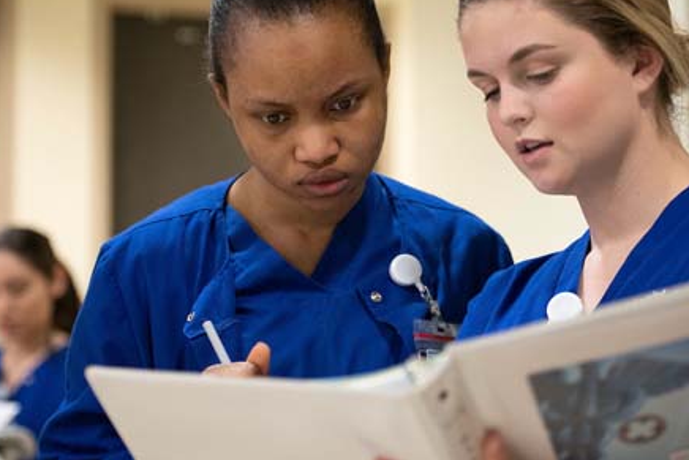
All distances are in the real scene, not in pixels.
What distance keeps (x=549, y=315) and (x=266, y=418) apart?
384mm

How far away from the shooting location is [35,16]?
474cm

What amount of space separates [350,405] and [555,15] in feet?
1.49

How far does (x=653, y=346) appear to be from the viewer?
824mm

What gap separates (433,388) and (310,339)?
55 centimetres

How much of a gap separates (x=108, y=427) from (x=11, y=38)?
3.69 meters

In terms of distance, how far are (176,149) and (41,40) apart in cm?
69

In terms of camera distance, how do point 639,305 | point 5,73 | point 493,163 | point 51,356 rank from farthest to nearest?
point 5,73
point 51,356
point 493,163
point 639,305

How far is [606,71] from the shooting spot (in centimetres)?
111

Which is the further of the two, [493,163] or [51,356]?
[51,356]

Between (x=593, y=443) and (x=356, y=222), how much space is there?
0.61m

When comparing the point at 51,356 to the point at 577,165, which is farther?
the point at 51,356

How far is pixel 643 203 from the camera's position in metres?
1.15

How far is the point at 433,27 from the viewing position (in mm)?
3362

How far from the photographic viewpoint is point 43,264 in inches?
162

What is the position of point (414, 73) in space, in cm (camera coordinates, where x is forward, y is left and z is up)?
(345, -19, 43)

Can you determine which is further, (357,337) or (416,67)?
(416,67)

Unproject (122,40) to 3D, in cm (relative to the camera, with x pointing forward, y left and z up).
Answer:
(501, 89, 76)

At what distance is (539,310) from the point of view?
1.23 meters

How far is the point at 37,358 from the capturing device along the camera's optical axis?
4117 millimetres

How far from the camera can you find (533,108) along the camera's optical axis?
1.11m

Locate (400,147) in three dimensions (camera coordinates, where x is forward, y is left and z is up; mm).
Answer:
(4774, -214, 314)

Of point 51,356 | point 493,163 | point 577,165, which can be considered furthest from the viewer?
point 51,356
